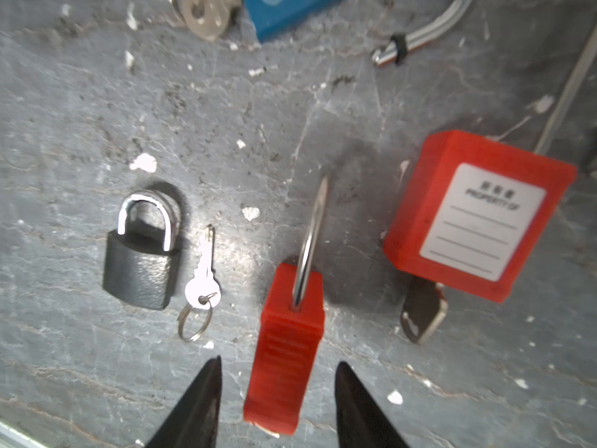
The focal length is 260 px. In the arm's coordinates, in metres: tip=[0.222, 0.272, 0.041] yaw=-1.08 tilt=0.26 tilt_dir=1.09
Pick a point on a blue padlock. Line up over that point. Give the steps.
Blue padlock: at (284, 15)
Where the gripper would land: (274, 373)
Gap right in the image ≈ 0.002 m
Gap up in the image ≈ 0.114 m
Image right, in the arm's axes = (cos(yaw), sin(yaw)) = (cos(-1.08), sin(-1.08)) = (0.471, -0.882)
Image up, in the arm's axes = (-sin(yaw), cos(yaw)) = (0.882, 0.471)
Move = gap right × image right + gap up × image up = 0.002 × (0.471, -0.882) + 0.114 × (0.882, 0.471) = (0.101, 0.052) m
Target = tip + move = (0.222, 0.272) + (0.101, 0.052) = (0.323, 0.324) m
Distance to move = √(0.101² + 0.052²) = 0.114 m
Lined up before moving (within 0.02 m)? 0.114 ≥ 0.02, so no
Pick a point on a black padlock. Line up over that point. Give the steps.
Black padlock: at (143, 271)
Where the gripper would land: (274, 373)
Gap right in the image ≈ -0.062 m
Gap up in the image ≈ 0.026 m
Image right, in the arm's axes = (cos(yaw), sin(yaw)) = (cos(-1.08), sin(-1.08)) = (0.471, -0.882)
Image up, in the arm's axes = (-sin(yaw), cos(yaw)) = (0.882, 0.471)
Move = gap right × image right + gap up × image up = -0.062 × (0.471, -0.882) + 0.026 × (0.882, 0.471) = (-0.006, 0.067) m
Target = tip + move = (0.222, 0.272) + (-0.006, 0.067) = (0.216, 0.339) m
Distance to move = √((-0.006)² + 0.067²) = 0.067 m
Lined up before moving (within 0.02 m)? 0.067 ≥ 0.02, so no
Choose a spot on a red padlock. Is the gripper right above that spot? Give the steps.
Red padlock: at (292, 315)
Where the gripper would land: (274, 373)
Gap right in the image ≈ 0.006 m
Gap up in the image ≈ 0.026 m
Image right, in the arm's axes = (cos(yaw), sin(yaw)) = (cos(-1.08), sin(-1.08)) = (0.471, -0.882)
Image up, in the arm's axes = (-sin(yaw), cos(yaw)) = (0.882, 0.471)
Move = gap right × image right + gap up × image up = 0.006 × (0.471, -0.882) + 0.026 × (0.882, 0.471) = (0.026, 0.007) m
Target = tip + move = (0.222, 0.272) + (0.026, 0.007) = (0.248, 0.279) m
Distance to move = √(0.026² + 0.007²) = 0.027 m
Lined up (within 0.02 m)? 0.027 ≥ 0.02, so no
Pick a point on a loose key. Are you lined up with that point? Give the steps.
Loose key: at (204, 283)
Where the gripper would land: (274, 373)
Gap right in the image ≈ -0.040 m
Gap up in the image ≈ 0.017 m
Image right, in the arm's axes = (cos(yaw), sin(yaw)) = (cos(-1.08), sin(-1.08)) = (0.471, -0.882)
Image up, in the arm's axes = (-sin(yaw), cos(yaw)) = (0.882, 0.471)
Move = gap right × image right + gap up × image up = -0.040 × (0.471, -0.882) + 0.017 × (0.882, 0.471) = (-0.004, 0.043) m
Target = tip + move = (0.222, 0.272) + (-0.004, 0.043) = (0.218, 0.315) m
Distance to move = √((-0.004)² + 0.043²) = 0.043 m
Lined up (within 0.02 m)? 0.043 ≥ 0.02, so no
